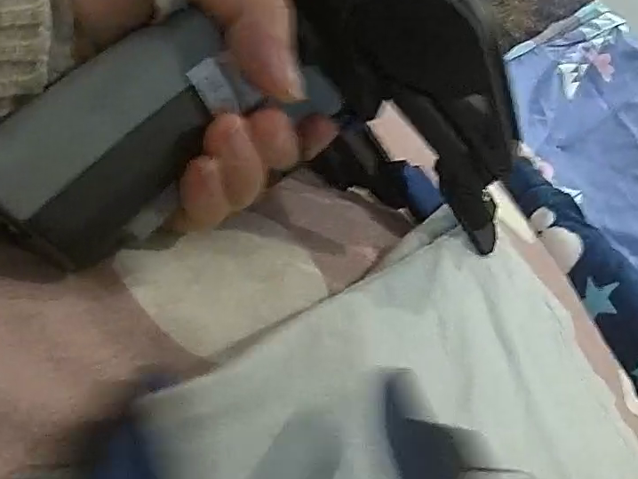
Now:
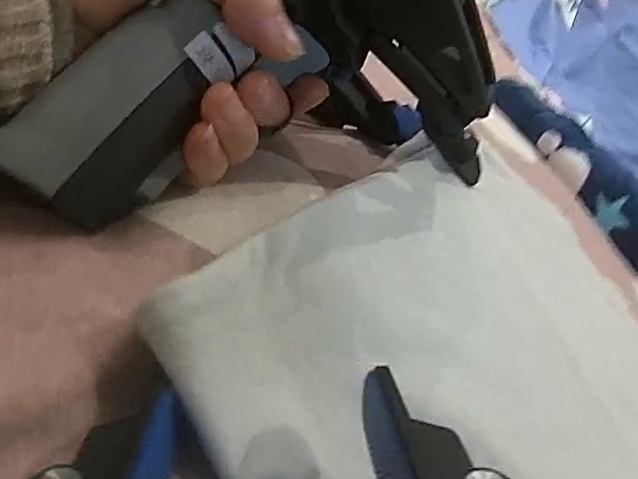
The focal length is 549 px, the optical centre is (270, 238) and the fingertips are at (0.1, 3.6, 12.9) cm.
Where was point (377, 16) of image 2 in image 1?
[395, 60]
